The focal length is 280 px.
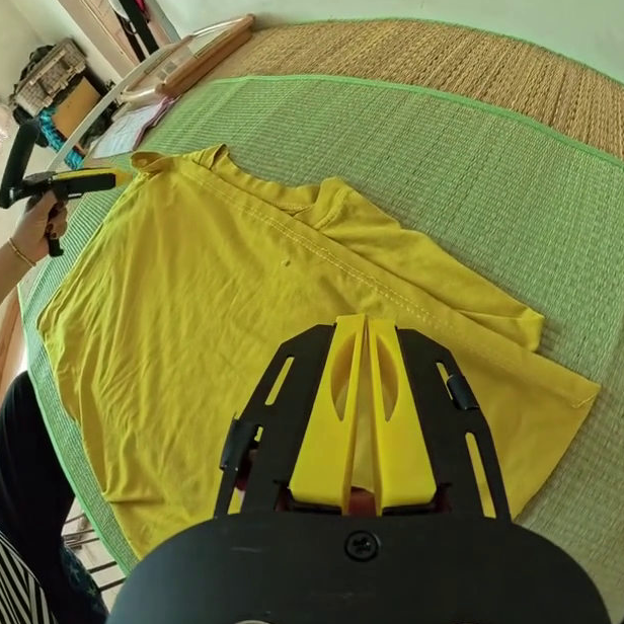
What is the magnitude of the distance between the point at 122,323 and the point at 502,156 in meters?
0.47

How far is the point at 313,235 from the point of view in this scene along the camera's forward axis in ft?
0.83

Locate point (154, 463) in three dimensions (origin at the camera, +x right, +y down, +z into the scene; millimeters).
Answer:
(-164, 145, 242)

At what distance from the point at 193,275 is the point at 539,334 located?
0.33 m

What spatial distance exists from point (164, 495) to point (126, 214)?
41.0cm

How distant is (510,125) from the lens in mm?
229

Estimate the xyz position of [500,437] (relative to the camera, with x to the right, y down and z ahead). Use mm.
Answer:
(123, 84, 149)

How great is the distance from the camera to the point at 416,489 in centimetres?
5.5

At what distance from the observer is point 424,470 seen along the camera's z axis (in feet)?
0.19

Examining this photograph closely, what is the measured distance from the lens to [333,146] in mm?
302

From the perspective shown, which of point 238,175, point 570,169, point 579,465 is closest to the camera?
point 579,465

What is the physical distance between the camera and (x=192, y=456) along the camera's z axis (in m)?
0.23

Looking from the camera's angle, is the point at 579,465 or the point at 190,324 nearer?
the point at 579,465

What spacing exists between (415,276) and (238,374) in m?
0.17

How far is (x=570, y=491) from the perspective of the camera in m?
0.12

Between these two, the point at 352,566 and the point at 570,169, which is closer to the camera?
the point at 352,566

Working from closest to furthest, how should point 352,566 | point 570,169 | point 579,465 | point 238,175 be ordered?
point 352,566, point 579,465, point 570,169, point 238,175

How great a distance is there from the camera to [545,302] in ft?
0.56

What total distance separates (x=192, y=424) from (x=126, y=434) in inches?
4.03

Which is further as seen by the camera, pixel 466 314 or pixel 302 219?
pixel 302 219

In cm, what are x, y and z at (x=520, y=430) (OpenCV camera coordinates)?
(13.7, 7.9, 14.5)

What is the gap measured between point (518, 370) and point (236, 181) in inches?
14.12

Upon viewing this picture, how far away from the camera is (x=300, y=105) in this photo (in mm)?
353
